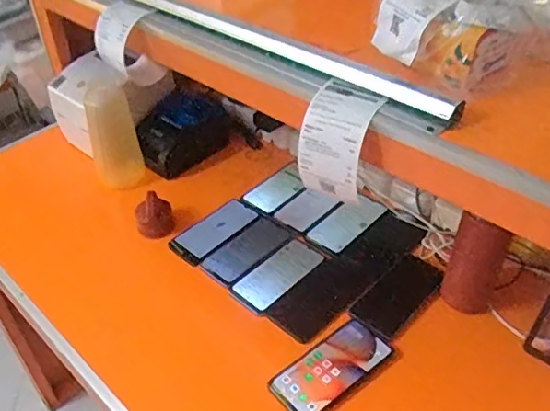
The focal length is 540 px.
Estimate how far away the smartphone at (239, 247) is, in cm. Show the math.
Edges: (212, 277), (280, 225)
Physical size across the line of sight ≈ 14.5 cm
Size in the image = √((280 - 212)² + (277 - 225)²) = 86 px
Depth = focal length · physical size / size in the image = 540 · 14.5 / 86 = 91.0 cm
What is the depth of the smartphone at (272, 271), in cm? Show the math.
Edges: (242, 303), (308, 246)
Physical size across the line of sight ≈ 14.1 cm
Size in the image = √((308 - 242)² + (303 - 246)²) = 87 px
Depth = focal length · physical size / size in the image = 540 · 14.1 / 87 = 87.5 cm
